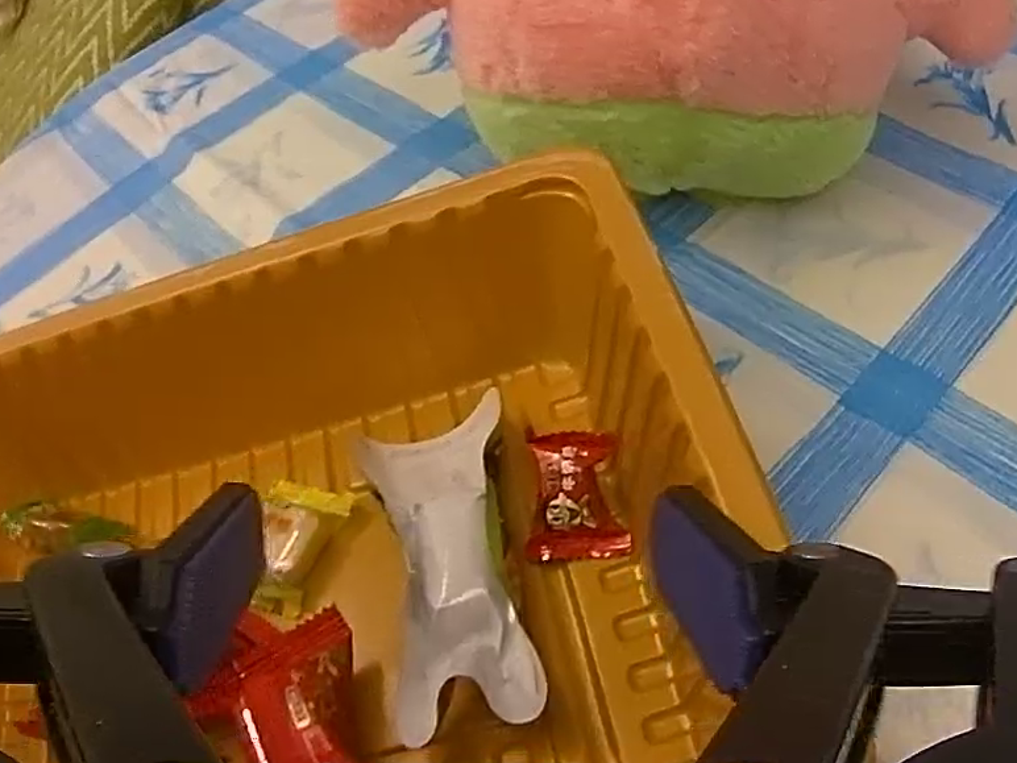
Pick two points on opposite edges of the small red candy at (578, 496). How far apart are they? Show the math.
Physical span ≈ 3.8 cm
Edges: (578, 431), (578, 560)
Span in the image = 560 - 431 = 129 px
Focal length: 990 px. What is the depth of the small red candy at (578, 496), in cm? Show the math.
Distance = focal length * physical span / span in the image = 990 * 3.8 / 129 = 29.2 cm
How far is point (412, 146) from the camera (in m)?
0.451
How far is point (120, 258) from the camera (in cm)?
44.8
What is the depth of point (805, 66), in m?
0.300
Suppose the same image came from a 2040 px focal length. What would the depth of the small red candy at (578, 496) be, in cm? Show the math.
Distance = focal length * physical span / span in the image = 2040 * 3.8 / 129 = 60.1 cm
